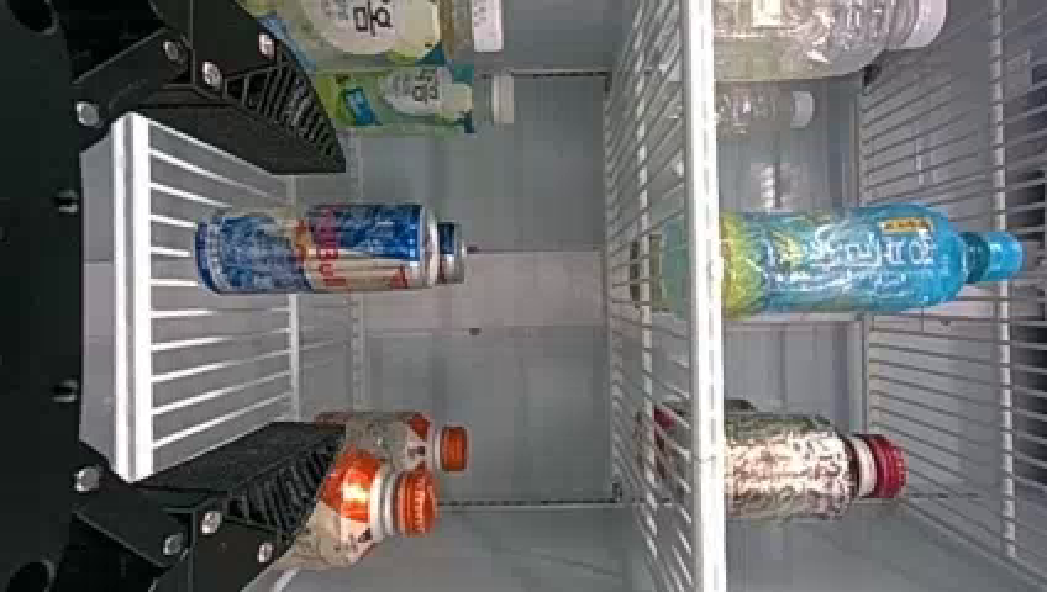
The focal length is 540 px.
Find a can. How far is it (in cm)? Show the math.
Pixel: (346, 247)
Endpoints: (317, 205), (317, 292)
Apparent span = 292 − 205 = 87 px
True span ≈ 5.0 cm
Depth = focal length × true span / apparent span = 540 × 5.0 / 87 = 31.0 cm
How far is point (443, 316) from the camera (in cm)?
59.5
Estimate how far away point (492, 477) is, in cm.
59.2
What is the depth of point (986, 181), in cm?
42.9
